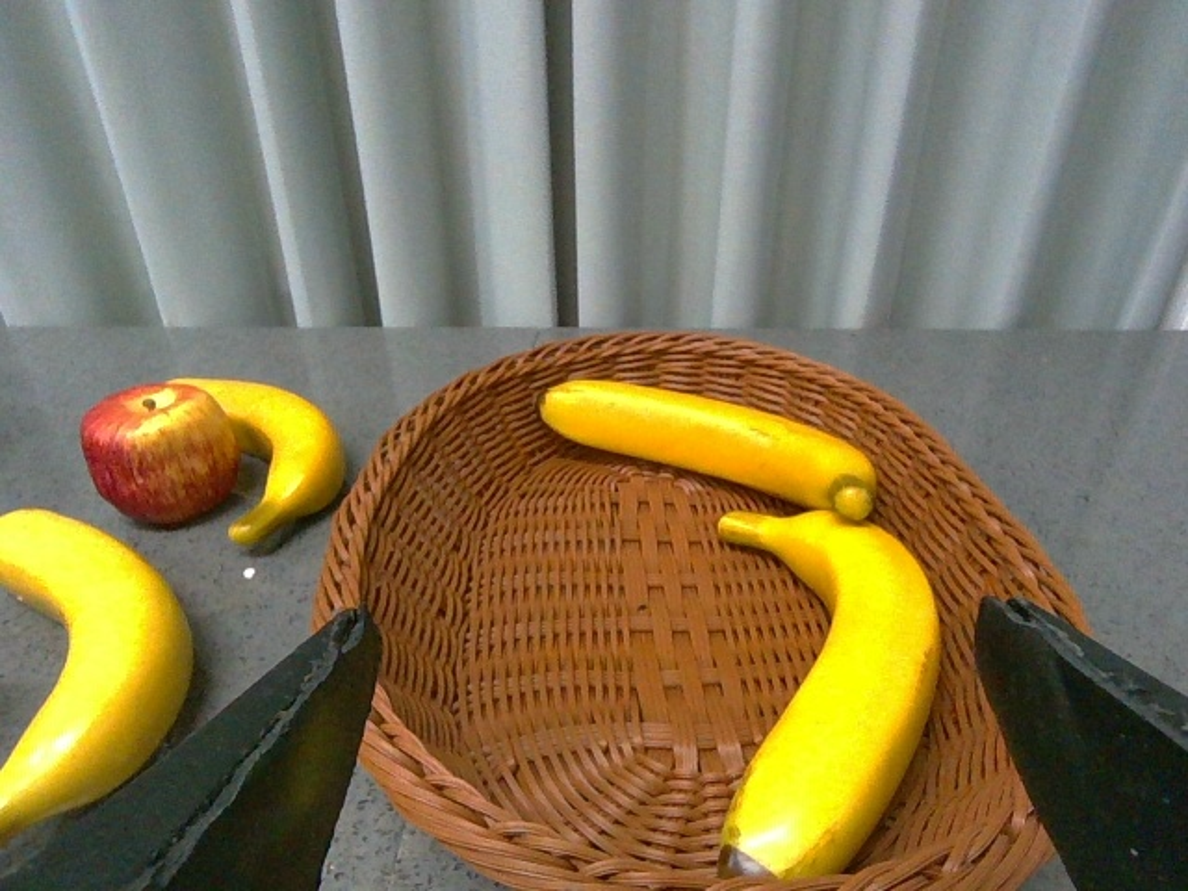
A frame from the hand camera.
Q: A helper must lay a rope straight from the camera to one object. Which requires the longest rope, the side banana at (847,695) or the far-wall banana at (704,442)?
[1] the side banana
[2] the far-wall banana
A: [2]
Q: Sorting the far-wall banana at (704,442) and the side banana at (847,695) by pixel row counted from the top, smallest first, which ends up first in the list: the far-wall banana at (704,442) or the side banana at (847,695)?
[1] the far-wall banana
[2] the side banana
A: [1]
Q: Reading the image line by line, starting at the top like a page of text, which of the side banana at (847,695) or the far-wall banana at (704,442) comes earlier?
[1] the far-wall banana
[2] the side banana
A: [1]
